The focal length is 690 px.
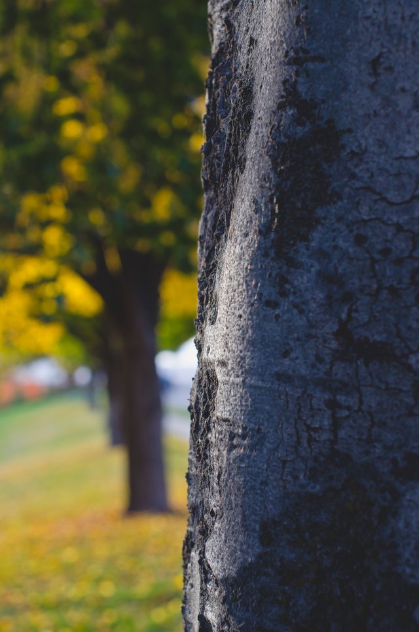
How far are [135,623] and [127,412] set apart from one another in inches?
245

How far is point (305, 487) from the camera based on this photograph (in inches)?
52.4

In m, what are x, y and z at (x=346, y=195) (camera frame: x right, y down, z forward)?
(0.26, -0.23, 1.31)

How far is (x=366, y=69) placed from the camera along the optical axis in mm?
1295

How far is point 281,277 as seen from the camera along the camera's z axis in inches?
54.3

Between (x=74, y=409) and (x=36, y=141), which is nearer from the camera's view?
(x=36, y=141)

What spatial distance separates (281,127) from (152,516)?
407 inches

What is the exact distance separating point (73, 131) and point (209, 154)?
794 centimetres

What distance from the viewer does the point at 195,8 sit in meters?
6.54

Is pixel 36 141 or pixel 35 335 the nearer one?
pixel 36 141

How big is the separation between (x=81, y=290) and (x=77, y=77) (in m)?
8.71

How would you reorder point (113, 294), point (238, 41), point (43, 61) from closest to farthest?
point (238, 41), point (43, 61), point (113, 294)

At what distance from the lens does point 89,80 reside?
746 cm

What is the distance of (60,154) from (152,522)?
601 cm

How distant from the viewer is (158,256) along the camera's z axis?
32.9ft

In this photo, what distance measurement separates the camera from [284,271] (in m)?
1.38

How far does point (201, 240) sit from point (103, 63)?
18.3 feet

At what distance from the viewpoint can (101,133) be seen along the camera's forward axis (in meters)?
8.14

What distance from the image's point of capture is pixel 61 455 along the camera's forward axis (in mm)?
25797

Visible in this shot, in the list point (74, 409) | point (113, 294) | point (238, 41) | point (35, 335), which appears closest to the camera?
point (238, 41)

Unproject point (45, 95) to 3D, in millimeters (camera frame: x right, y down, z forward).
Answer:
(-1575, -2122, 6582)

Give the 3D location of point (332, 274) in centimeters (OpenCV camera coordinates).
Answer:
(23, -8, 131)

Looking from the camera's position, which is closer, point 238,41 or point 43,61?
point 238,41
